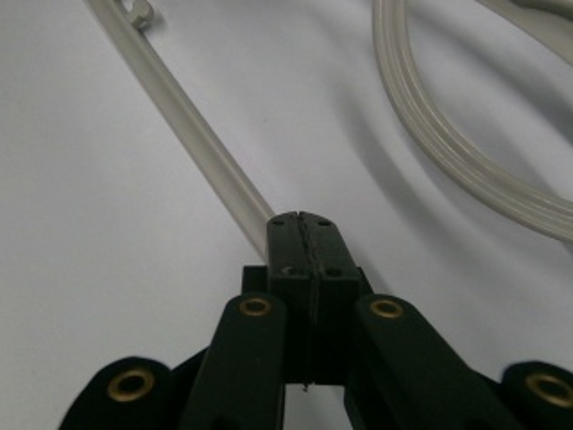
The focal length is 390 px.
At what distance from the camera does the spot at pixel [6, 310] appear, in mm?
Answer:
118mm
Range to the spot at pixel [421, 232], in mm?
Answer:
114mm
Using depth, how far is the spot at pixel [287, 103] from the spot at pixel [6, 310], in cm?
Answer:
12.0cm
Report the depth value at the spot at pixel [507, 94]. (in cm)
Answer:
13.0cm
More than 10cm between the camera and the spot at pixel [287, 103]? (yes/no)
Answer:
Yes
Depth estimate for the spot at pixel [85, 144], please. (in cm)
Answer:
14.5cm
